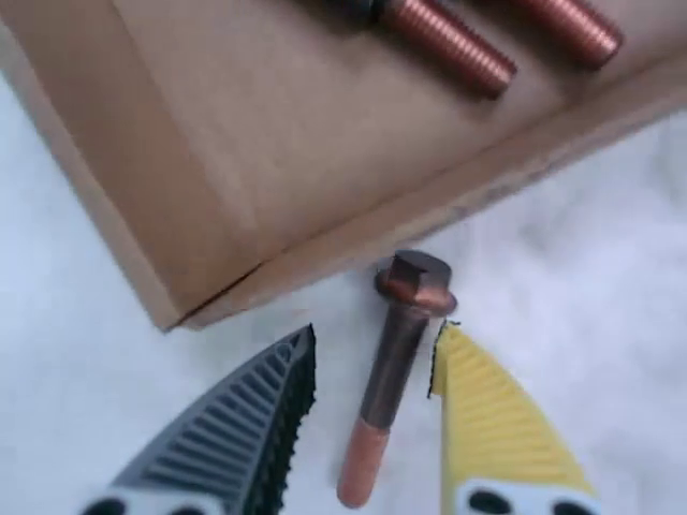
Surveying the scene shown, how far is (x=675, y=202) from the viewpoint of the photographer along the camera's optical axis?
0.144m

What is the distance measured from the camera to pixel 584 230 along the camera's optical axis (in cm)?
14.7

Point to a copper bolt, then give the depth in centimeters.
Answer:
(391, 359), 14.0 centimeters

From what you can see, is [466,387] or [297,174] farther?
[297,174]

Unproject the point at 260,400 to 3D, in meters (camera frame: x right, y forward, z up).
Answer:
(-0.017, 0.102, -0.029)

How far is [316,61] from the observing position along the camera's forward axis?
141mm

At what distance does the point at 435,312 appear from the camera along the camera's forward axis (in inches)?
5.22

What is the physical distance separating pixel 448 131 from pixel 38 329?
0.146 metres

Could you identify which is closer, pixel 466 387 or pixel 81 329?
pixel 466 387

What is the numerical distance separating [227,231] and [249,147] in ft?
0.086

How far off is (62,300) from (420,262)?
0.116 metres

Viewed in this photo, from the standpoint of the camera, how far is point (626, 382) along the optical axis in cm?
15.4

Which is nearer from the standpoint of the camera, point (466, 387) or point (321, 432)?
point (466, 387)

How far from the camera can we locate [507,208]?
0.482ft

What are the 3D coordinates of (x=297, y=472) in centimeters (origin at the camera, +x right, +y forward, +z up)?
(-1.5, 16.4, -7.1)

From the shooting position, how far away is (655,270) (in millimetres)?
148

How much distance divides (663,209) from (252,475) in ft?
0.450

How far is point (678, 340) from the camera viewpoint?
0.151 m
